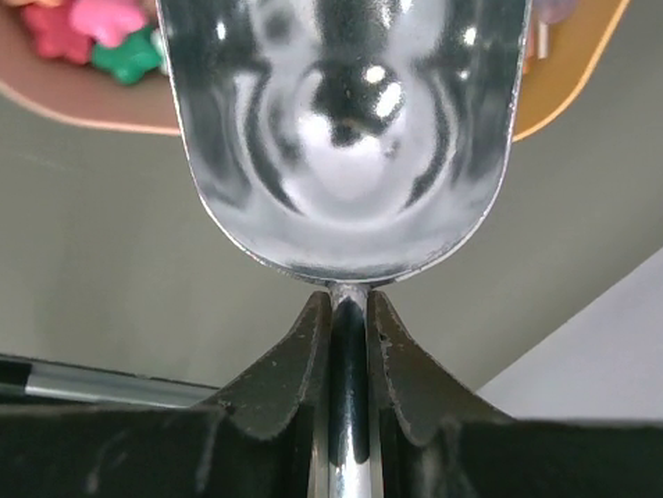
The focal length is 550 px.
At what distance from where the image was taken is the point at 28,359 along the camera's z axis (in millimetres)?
386

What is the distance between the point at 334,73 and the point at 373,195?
0.023 metres

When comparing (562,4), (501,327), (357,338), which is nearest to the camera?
(357,338)

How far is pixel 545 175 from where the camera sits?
27.8 cm

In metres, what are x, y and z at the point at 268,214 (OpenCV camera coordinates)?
(-0.012, -0.006, 0.104)

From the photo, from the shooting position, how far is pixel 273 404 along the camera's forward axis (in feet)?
0.251

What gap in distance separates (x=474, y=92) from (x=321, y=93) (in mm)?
27

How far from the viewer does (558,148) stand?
10.40 inches

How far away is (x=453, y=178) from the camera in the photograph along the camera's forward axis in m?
0.100

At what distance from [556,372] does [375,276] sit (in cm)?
37.6

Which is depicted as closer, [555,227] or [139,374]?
[555,227]

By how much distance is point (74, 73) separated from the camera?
0.199m

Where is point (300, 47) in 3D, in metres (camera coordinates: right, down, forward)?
(-0.005, -0.034, 0.091)

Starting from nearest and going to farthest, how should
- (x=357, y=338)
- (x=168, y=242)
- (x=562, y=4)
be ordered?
(x=357, y=338) < (x=562, y=4) < (x=168, y=242)

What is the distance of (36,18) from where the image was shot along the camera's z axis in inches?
7.32

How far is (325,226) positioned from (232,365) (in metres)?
0.319

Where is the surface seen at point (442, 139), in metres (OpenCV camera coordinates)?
(0.020, -0.020, 0.097)

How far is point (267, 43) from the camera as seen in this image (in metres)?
0.090

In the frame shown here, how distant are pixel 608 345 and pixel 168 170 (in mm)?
335

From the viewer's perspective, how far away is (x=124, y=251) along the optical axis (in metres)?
0.306

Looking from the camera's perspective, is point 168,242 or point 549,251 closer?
point 168,242

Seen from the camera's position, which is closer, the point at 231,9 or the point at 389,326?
the point at 231,9

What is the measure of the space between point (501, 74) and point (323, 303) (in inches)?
2.55
